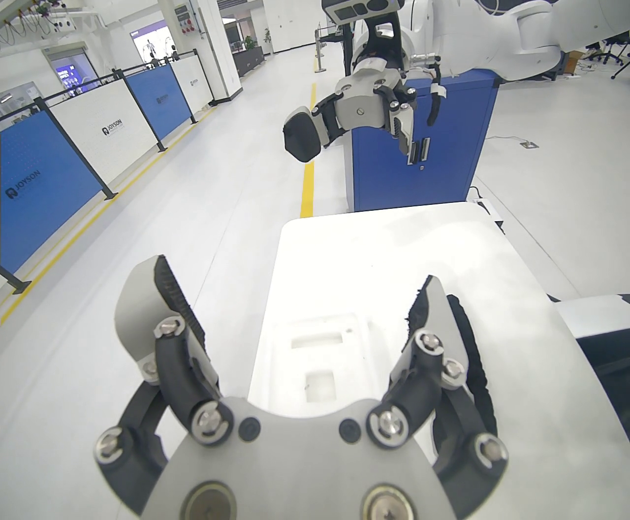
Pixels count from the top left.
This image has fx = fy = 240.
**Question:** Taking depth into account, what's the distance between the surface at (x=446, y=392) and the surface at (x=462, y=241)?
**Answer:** ~639 millimetres

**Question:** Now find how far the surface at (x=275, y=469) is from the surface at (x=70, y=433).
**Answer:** ~1653 millimetres

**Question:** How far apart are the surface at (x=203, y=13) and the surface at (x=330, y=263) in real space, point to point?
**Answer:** ~6527 millimetres

